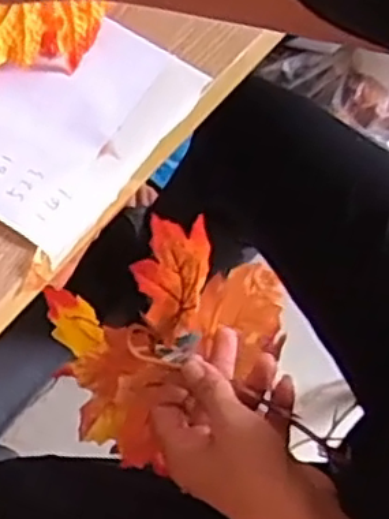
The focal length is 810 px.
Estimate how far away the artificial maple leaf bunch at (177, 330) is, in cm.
53.5
